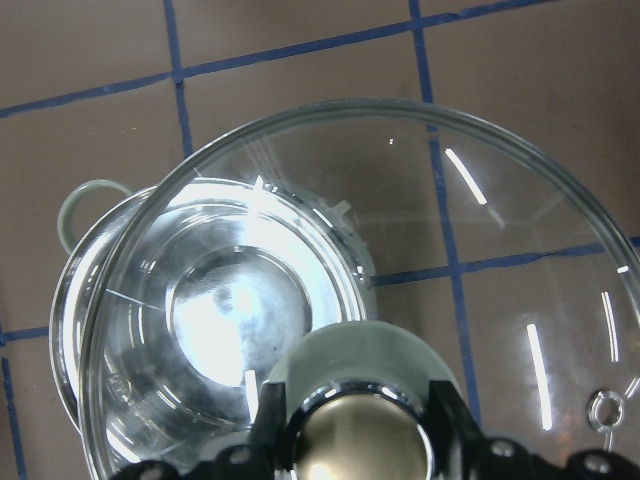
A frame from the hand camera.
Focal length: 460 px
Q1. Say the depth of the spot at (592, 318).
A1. 42.4 cm

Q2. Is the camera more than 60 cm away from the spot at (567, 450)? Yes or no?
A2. No

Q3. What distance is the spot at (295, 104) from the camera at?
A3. 45.6 cm

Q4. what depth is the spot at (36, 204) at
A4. 48.9 cm

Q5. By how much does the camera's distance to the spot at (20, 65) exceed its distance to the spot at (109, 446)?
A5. 28.7 cm

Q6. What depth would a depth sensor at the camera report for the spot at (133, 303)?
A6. 22.4 cm

